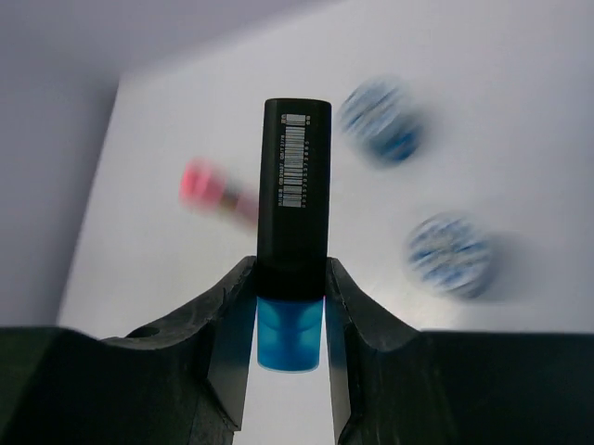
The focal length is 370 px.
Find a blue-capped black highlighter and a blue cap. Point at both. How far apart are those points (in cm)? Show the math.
Blue-capped black highlighter: at (293, 210), depth ~ 13.3 cm
Blue cap: at (290, 324), depth ~ 13.3 cm
Difference in the image plane ~ 4.2 cm
Depth difference = 13.3 - 13.3 = 0.0 cm
Distance = sqrt(difference in the image plane**2 + depth difference**2) = sqrt(4.2**2 + 0.0**2) = 4.2 cm
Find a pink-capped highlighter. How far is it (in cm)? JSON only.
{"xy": [205, 189], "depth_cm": 38.4}
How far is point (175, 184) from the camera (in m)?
0.600
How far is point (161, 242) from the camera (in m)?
0.579
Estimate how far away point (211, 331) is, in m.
0.077
